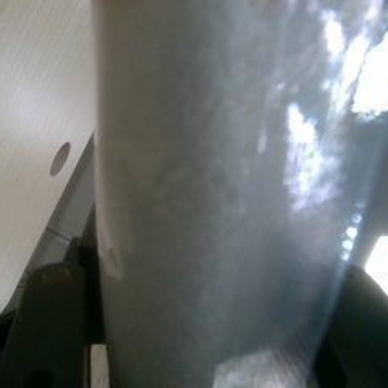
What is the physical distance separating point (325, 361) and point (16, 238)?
453 millimetres

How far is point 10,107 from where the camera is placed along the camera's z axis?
271mm

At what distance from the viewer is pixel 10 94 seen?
0.860 feet

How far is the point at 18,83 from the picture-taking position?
0.870 ft

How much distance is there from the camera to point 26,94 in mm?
287

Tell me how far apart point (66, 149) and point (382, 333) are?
0.456 m

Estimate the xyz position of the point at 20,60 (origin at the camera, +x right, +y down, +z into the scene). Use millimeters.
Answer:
(-133, -103, 253)

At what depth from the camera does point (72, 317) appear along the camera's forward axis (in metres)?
0.060

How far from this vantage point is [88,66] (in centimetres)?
39.5

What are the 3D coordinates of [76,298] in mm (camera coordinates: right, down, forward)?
(-22, 20, 65)

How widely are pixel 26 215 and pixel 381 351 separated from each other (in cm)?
44.6

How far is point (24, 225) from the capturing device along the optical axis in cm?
44.7

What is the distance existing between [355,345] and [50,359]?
0.050m

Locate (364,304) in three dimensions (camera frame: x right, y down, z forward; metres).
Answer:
(0.032, 0.021, 0.072)

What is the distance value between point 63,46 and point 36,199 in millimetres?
212

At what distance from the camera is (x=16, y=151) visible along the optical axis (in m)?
0.318

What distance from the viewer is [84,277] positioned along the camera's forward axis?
7.1 centimetres
